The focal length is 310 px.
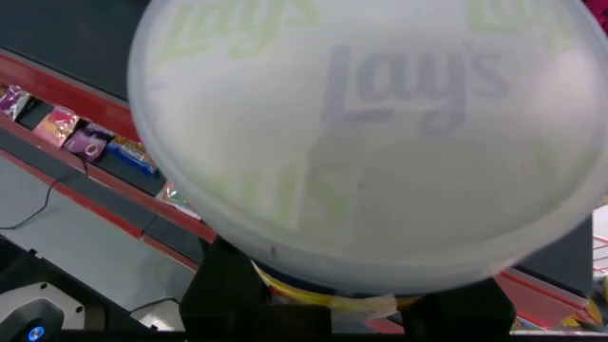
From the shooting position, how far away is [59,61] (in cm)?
37.5

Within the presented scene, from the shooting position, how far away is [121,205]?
3.825 ft

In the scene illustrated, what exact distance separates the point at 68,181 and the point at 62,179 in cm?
3.9

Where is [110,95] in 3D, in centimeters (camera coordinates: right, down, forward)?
(-20.8, -8.3, 34.0)

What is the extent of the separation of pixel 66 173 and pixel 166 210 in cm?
81.8

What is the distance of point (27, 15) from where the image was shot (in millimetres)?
426

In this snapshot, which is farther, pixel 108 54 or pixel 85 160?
pixel 85 160

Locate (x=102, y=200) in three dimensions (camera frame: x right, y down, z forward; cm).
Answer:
(-75.3, 11.3, 117.9)

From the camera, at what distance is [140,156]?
76.2cm

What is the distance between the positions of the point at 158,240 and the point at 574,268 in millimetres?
1135

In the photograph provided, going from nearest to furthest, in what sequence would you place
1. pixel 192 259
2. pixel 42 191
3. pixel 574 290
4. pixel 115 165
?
pixel 574 290
pixel 115 165
pixel 192 259
pixel 42 191

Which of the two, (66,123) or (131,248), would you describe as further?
(131,248)

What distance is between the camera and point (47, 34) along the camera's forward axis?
40.4 cm

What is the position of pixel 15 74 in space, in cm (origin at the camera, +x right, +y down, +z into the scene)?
(-35.1, -11.9, 38.5)

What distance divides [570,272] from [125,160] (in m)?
0.850

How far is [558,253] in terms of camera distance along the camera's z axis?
241 millimetres

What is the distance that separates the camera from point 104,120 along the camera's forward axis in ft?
1.151

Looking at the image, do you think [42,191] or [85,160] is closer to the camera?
[85,160]

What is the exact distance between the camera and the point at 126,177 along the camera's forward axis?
766 mm

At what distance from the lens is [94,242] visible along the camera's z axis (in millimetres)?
1225

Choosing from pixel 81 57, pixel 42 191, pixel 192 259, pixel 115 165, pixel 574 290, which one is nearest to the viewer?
pixel 574 290

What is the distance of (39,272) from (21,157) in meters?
1.288

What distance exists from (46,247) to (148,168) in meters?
0.856
